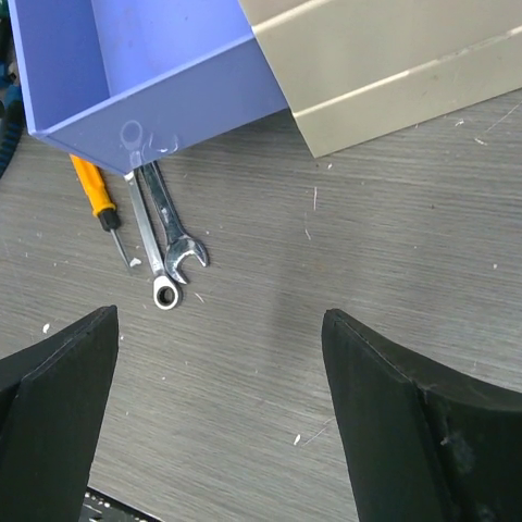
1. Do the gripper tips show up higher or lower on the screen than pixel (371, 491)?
higher
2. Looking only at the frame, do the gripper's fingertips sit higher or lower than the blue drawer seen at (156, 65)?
lower
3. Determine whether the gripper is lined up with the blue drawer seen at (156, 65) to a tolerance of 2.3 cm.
no
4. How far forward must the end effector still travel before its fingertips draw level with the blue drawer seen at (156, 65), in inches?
approx. 7.1 in
